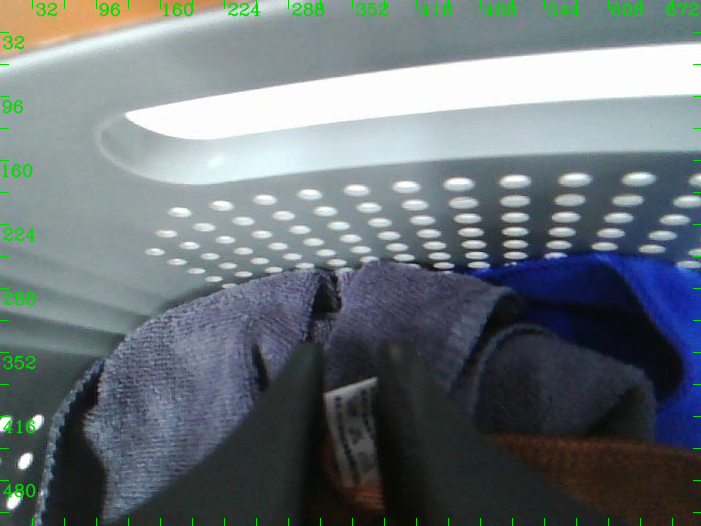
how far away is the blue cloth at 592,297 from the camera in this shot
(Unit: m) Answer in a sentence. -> The depth is 0.144 metres.
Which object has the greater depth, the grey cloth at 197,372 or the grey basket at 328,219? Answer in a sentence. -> The grey cloth, it's more distant.
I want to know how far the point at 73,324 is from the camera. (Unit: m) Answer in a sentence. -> I'd estimate 0.156 metres.
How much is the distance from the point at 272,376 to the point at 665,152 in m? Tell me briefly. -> Best guess: 0.102 metres.
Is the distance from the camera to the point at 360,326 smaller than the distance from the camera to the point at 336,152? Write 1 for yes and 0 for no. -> 0
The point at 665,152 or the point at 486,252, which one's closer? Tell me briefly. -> Closer: the point at 665,152
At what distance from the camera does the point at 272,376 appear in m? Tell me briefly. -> Roughly 0.141 metres.
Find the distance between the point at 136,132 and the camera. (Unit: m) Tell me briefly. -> About 0.096 metres from the camera.
